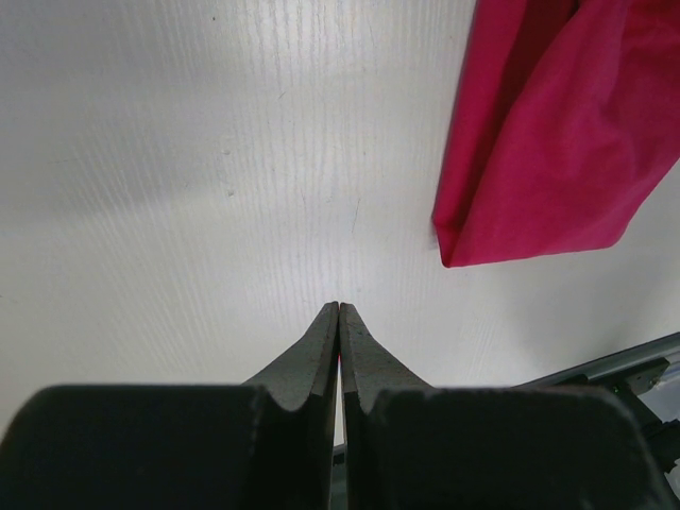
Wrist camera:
Tell me how far it is between the point at (547,243) and the point at (27,325). In inches, please. Digits only. 12.6
between the point at (547,243) and the point at (304,126) which is further from camera point at (547,243)
If you measured straight from the point at (505,40) to the point at (186,122) with a ruler, what would you get? In inches, please. Digits only. 6.5
Between the point at (304,126) and the point at (414,205), what's the distance? In inches, please. Digits only. 3.6
Need the farther of the point at (186,122) and the point at (132,283) from the camera. point at (132,283)
Tell me if the point at (414,205) is nearer to the camera than 20 in. Yes.
Estimate the camera's range to the point at (27,325). In inches, please. Digits only. 9.2
